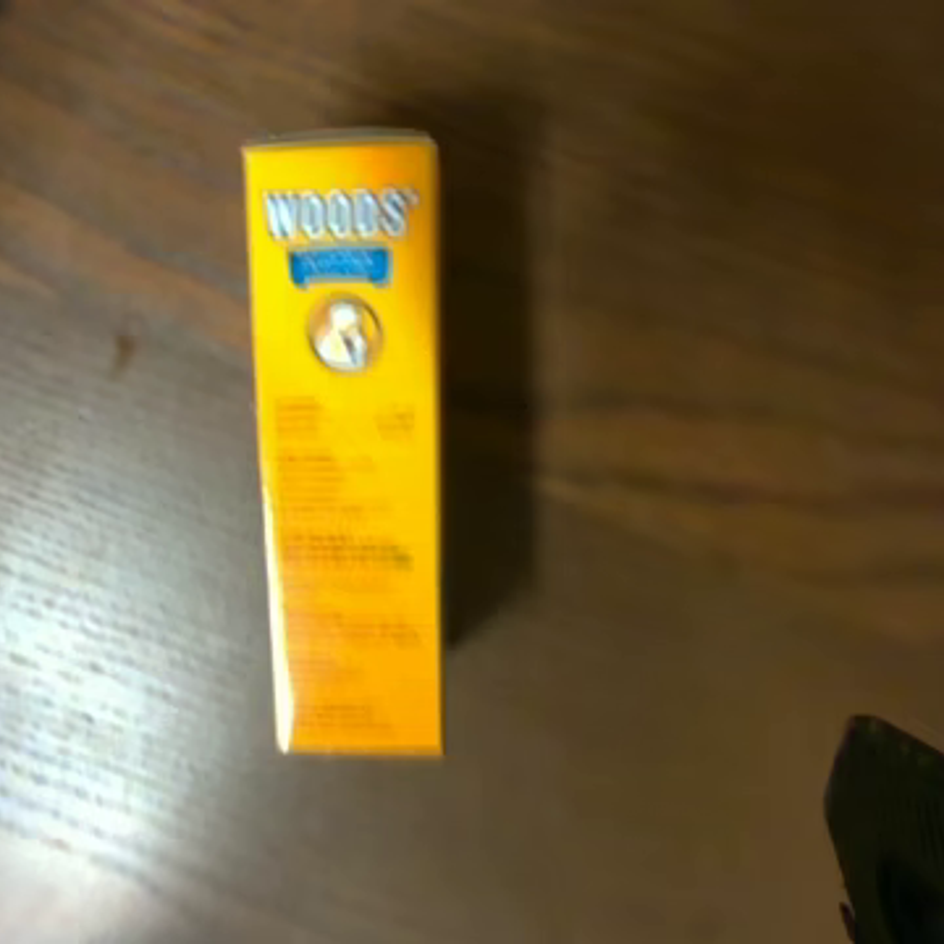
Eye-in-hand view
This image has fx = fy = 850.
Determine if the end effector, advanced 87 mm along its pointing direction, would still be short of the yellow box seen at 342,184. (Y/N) Y.
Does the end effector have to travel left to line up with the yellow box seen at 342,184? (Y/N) Y.
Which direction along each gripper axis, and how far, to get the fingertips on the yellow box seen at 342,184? 14 mm left; 51 mm up; 118 mm forward.
